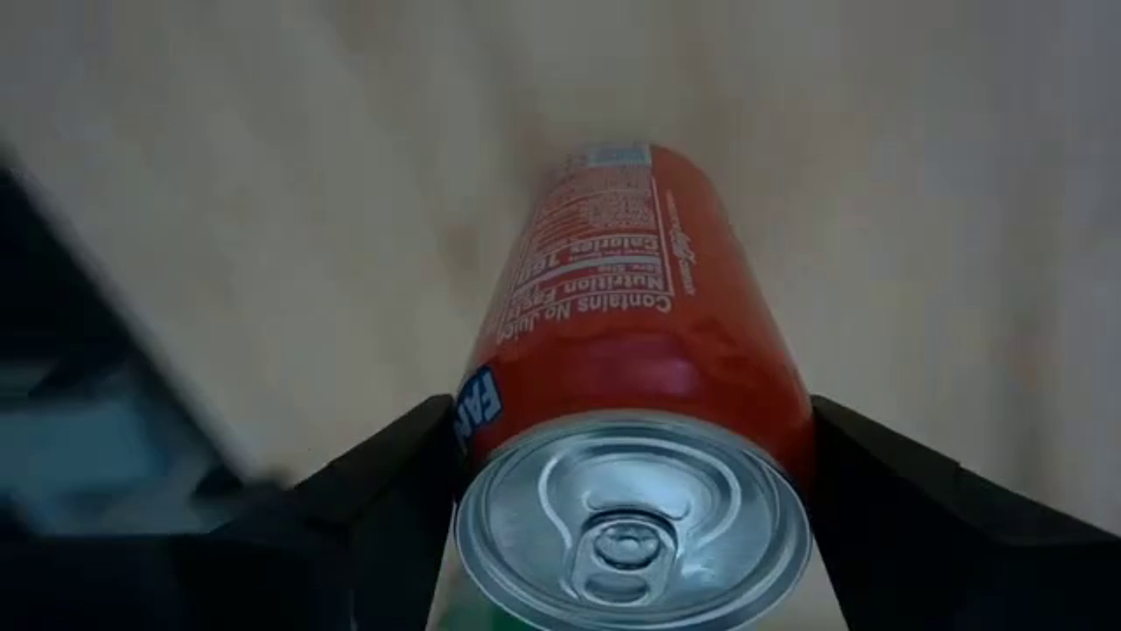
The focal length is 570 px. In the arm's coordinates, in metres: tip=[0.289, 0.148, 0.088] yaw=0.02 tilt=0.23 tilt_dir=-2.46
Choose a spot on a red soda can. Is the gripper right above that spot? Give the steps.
Red soda can: pixel (634, 393)
Where the gripper would land: (622, 417)
Gap right in the image ≈ 0.004 m
Gap up in the image ≈ 0.026 m
Image right, in the arm's axes = (cos(yaw), sin(yaw)) = (cos(0.02), sin(0.02)) = (1.000, 0.020)
Image up, in the arm's axes = (-sin(yaw), cos(yaw)) = (-0.020, 1.000)
Move = gap right × image right + gap up × image up = 0.004 × (1.000, 0.020) + 0.026 × (-0.020, 1.000) = (0.003, 0.026) m
Target = tip + move = (0.289, 0.148) + (0.003, 0.026) = (0.292, 0.174) m
Distance to move = √(0.003² + 0.026²) = 0.026 m
Lined up (within 0.02 m)? 0.026 ≥ 0.02, so no
